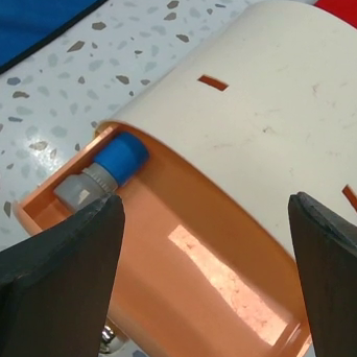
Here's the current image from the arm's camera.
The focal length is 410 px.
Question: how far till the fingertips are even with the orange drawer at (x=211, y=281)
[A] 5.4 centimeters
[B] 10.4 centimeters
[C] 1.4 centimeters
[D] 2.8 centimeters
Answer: [D] 2.8 centimeters

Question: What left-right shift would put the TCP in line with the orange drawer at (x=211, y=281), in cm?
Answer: 0.3 centimeters to the right

